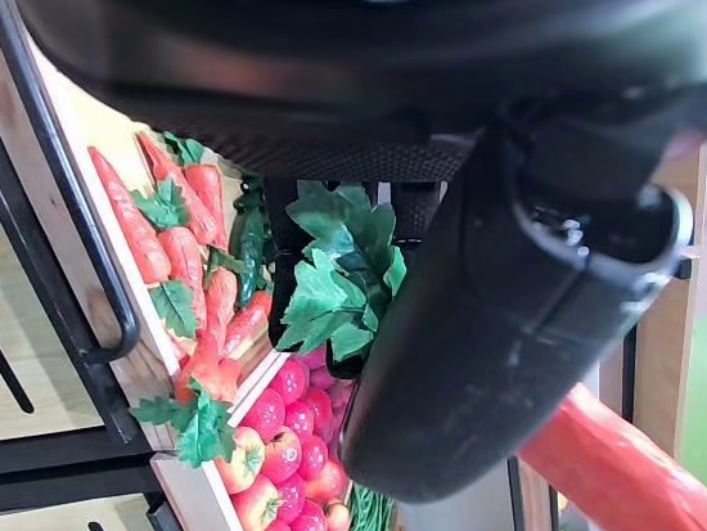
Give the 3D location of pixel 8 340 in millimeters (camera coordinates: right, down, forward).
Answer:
(-330, 72, 404)

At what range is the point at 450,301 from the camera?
0.064 m

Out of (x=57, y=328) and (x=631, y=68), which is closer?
(x=631, y=68)

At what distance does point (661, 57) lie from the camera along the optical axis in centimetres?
3.9

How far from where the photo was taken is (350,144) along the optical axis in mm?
63

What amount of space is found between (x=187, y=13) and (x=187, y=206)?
49.4cm

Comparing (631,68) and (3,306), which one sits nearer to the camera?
(631,68)

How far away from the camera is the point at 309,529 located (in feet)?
1.900

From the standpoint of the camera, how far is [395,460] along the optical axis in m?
0.084

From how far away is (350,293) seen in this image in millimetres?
107

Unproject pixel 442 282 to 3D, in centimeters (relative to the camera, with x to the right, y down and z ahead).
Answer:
(1.5, 0.3, 6.5)

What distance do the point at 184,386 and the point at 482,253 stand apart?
397 millimetres

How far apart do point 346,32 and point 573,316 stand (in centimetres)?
4.9

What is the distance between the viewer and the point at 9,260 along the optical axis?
14.58 inches

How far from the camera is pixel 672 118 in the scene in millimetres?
44

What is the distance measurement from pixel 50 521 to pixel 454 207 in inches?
24.61

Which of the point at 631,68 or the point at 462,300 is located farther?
the point at 462,300
